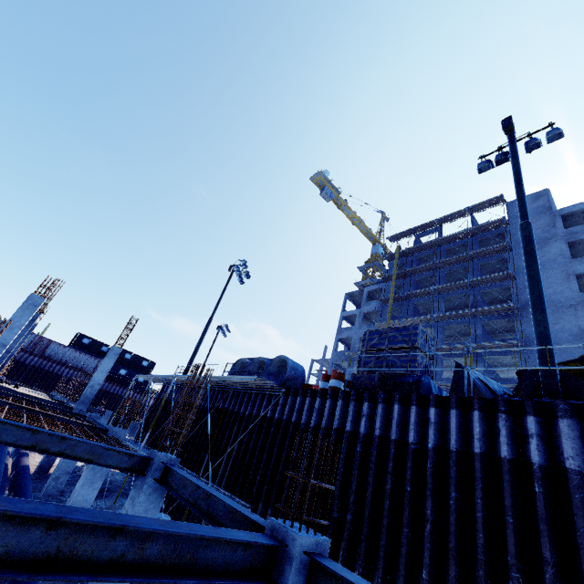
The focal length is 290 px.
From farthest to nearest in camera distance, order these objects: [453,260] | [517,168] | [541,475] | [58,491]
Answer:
[453,260], [58,491], [517,168], [541,475]

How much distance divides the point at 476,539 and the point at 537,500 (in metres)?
1.36

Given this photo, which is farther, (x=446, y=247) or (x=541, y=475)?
(x=446, y=247)

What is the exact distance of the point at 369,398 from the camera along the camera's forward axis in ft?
29.3

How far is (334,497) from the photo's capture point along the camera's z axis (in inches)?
318

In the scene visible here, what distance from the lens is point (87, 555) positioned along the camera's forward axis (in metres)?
2.44

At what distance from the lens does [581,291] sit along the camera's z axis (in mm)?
30000

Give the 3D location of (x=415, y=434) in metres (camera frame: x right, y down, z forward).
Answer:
(3.15, 3.64, 7.45)

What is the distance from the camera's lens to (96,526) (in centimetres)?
251

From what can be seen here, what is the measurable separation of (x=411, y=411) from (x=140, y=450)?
14.4 metres

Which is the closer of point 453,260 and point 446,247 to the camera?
point 453,260

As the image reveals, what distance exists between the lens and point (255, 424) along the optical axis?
1220 centimetres

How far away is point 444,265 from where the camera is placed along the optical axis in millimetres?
38062

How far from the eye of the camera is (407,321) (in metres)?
37.0

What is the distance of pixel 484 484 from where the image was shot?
6004 millimetres

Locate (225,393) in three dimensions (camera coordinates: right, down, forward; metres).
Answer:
(-3.38, 5.20, 14.93)

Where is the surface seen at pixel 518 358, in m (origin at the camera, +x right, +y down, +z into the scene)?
(21.26, 6.20, 27.38)

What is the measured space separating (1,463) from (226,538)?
42.1 feet

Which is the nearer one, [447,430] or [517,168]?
[447,430]

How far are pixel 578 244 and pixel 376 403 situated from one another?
35.3 m

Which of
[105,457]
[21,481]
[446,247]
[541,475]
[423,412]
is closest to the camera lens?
[541,475]

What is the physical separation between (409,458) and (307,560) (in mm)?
4700

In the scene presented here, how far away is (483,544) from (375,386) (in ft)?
15.4
